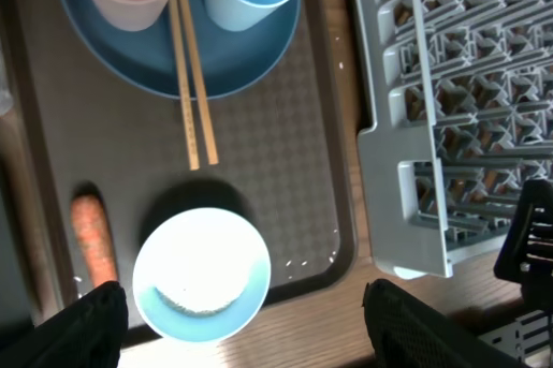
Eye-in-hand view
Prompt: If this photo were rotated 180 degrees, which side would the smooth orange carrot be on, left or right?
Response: right

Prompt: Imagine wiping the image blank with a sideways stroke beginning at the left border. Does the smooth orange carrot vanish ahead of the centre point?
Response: yes

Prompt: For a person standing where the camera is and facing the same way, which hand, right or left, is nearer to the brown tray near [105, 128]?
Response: left

